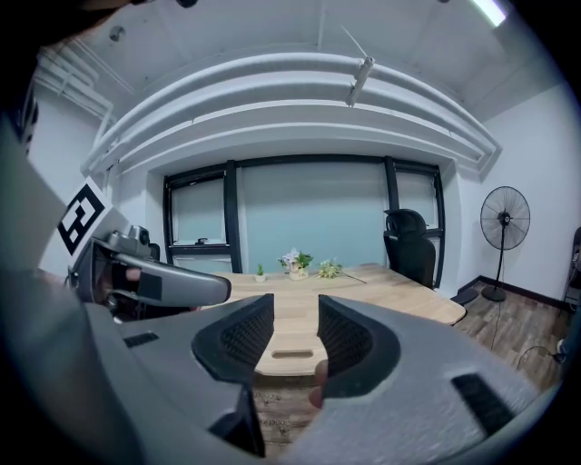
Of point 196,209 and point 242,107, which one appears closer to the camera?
point 242,107

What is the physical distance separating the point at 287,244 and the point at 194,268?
1.116 m

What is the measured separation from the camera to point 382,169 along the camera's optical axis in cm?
131.1

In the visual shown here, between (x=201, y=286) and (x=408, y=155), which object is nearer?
(x=201, y=286)

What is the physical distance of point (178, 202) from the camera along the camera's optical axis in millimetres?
1349

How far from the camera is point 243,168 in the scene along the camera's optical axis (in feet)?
4.352

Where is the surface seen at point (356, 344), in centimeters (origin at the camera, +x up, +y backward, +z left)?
(-6.6, -6.0, -3.7)

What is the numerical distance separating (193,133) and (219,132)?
25.5 cm

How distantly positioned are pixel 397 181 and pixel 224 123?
6.052 ft

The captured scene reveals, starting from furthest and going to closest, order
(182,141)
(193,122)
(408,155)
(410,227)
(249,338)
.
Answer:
(408,155)
(182,141)
(193,122)
(410,227)
(249,338)

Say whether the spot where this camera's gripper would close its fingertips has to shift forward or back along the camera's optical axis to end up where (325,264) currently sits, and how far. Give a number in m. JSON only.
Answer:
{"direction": "forward", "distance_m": 0.765}

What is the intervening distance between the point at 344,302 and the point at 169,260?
6.462 ft

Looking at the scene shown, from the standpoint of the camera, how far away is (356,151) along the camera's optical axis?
3.846 ft

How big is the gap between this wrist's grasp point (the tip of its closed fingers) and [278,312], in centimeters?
50.5

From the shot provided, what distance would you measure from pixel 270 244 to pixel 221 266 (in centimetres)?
59.7

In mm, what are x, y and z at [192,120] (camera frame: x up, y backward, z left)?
(867, -762, 795)

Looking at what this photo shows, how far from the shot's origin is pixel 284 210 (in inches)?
53.18

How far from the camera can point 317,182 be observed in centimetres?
133.1

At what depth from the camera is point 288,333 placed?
39.3 cm

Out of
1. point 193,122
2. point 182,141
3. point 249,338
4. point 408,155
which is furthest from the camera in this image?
point 408,155

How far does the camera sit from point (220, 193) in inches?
51.98

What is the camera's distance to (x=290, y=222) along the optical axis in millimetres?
1355

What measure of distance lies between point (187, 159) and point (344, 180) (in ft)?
5.173

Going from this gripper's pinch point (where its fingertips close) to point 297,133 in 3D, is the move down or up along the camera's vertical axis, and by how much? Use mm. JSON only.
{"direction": "up", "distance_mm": 832}

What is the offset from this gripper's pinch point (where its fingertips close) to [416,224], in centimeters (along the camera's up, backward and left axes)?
(7.9, -47.3, -66.3)

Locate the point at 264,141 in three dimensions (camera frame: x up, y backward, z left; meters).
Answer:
(0.713, -0.980, 0.224)
